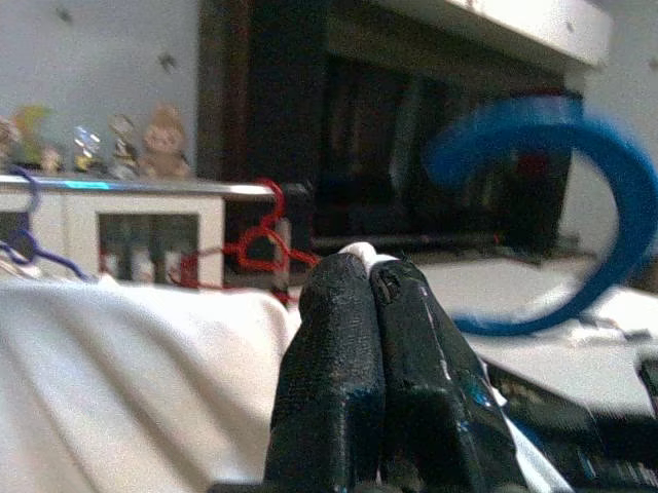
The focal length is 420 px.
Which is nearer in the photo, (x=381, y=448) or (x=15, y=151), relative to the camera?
(x=381, y=448)

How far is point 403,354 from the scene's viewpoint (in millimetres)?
63

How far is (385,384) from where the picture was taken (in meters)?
0.060

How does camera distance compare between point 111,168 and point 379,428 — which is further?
point 111,168

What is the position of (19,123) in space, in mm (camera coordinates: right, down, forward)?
(-742, -294, 977)

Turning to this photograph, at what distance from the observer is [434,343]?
0.213 feet

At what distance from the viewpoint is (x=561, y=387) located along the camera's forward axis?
0.480 meters

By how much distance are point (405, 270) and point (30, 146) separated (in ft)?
3.892

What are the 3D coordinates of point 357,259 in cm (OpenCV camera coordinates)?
(0.5, 0.2, 8.7)

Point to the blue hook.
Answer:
(545, 122)

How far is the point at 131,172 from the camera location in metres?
1.056

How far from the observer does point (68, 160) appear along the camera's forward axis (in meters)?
1.005

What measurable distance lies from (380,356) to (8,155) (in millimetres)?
1210

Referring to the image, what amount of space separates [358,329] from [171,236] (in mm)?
959

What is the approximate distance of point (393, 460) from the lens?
6.1 centimetres

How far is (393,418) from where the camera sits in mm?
60
